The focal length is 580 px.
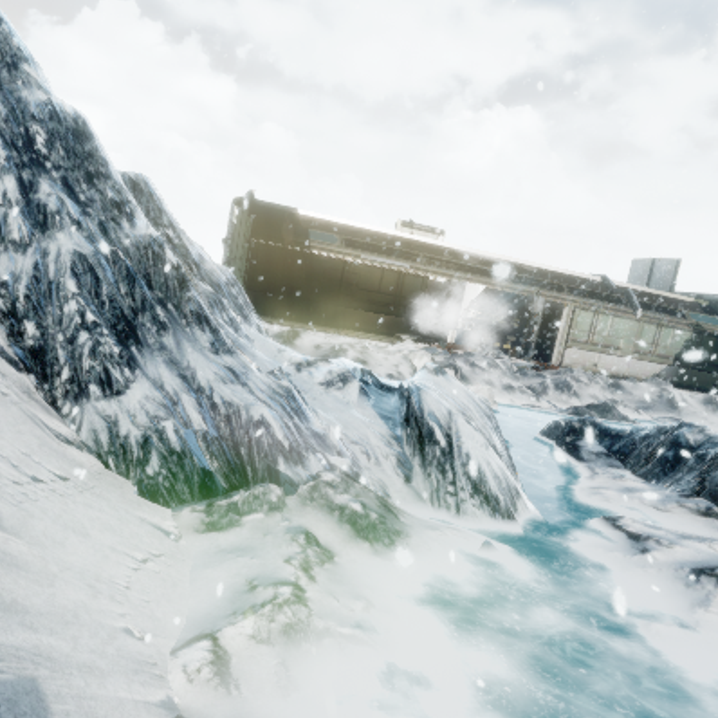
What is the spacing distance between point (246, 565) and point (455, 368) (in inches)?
574

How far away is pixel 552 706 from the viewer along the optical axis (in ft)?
13.3

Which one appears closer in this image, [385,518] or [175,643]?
[175,643]

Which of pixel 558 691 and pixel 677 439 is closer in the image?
pixel 558 691

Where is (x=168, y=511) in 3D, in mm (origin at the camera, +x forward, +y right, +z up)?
(5154, -1763, -1415)

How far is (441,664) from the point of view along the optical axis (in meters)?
4.08

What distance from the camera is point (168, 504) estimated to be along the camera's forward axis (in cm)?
523

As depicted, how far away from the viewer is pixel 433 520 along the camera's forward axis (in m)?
6.75

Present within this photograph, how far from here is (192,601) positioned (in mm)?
3968

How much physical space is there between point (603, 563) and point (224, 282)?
25.4ft

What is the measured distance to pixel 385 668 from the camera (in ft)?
12.6

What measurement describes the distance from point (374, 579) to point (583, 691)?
5.80 ft

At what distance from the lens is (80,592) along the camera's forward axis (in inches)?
136

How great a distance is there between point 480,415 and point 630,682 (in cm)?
462

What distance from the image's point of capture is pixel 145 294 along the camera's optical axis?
6.65m

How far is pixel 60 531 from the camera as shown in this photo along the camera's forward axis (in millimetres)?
3944

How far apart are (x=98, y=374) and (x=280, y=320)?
50.9ft

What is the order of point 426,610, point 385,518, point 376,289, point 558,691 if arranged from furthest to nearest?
point 376,289, point 385,518, point 426,610, point 558,691

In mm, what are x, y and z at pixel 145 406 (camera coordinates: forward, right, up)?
(5770, -2201, -503)

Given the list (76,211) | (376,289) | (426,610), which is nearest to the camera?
(426,610)

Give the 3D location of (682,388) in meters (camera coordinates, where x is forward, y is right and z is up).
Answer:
(28.82, 15.52, -1.54)

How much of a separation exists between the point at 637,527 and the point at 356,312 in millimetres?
16249

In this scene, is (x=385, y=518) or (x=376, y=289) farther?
(x=376, y=289)
